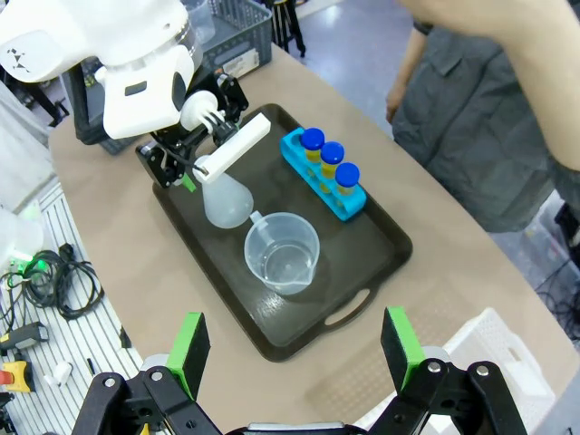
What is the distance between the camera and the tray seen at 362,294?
Around 48.8 centimetres
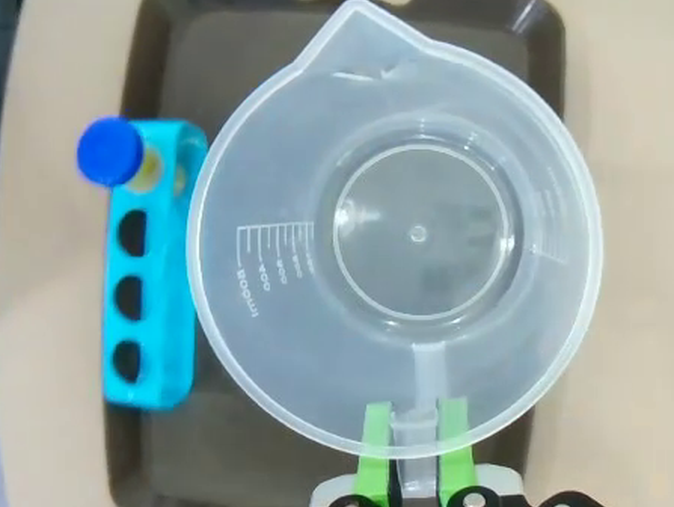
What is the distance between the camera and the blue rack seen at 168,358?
Around 32.1 centimetres
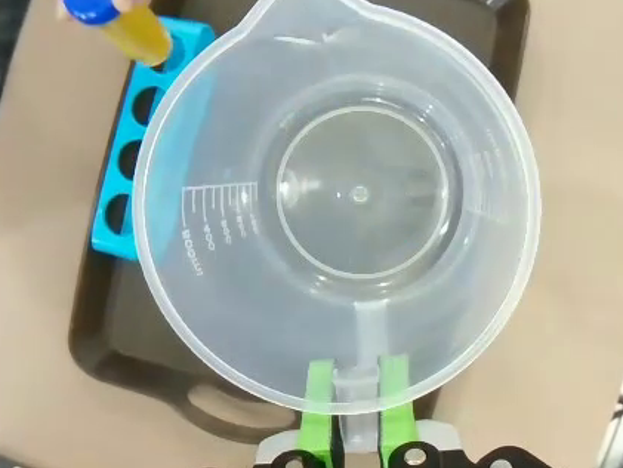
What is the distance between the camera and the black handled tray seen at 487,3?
Around 40.4 centimetres
